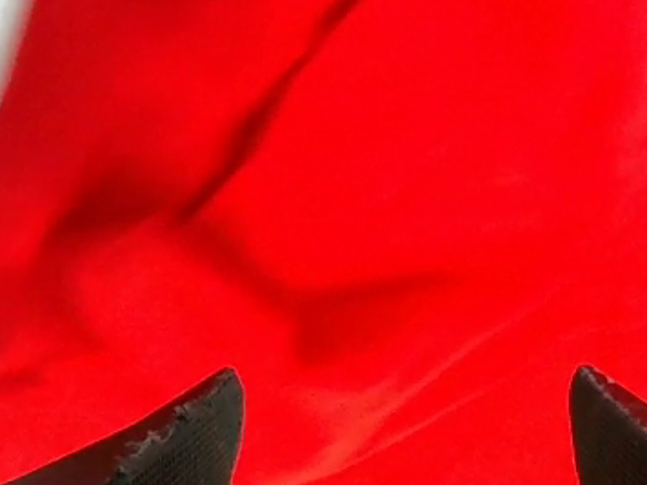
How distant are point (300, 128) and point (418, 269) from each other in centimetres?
6.9

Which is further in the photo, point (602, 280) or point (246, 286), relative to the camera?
point (602, 280)

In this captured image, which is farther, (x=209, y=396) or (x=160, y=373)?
(x=160, y=373)

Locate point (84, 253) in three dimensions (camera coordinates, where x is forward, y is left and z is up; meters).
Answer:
(0.196, 0.062, -0.003)

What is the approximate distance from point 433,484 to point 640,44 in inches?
7.78

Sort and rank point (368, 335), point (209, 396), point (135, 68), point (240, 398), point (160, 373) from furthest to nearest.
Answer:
point (368, 335) > point (160, 373) > point (135, 68) > point (240, 398) > point (209, 396)

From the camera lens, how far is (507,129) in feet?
0.815

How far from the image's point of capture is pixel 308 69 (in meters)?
0.210

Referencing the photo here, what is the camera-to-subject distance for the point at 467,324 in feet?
0.900

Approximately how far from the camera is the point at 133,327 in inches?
8.22

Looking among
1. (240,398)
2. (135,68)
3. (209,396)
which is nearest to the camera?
(209,396)

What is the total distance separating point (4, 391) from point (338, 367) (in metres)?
0.103

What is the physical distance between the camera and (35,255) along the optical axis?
0.191 metres

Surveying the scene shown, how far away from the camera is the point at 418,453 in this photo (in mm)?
285

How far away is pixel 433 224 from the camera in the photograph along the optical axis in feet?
0.811

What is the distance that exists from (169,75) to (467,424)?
187 mm

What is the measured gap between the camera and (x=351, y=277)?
0.237 meters

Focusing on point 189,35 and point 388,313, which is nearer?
point 189,35

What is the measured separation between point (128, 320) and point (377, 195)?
0.086 meters

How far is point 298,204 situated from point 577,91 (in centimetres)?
11.6

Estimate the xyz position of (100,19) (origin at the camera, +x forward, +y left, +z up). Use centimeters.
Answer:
(18.3, 5.3, 5.3)

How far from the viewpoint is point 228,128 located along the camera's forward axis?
205 mm

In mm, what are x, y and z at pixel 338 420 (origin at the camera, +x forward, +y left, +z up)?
(256, -6, -65)
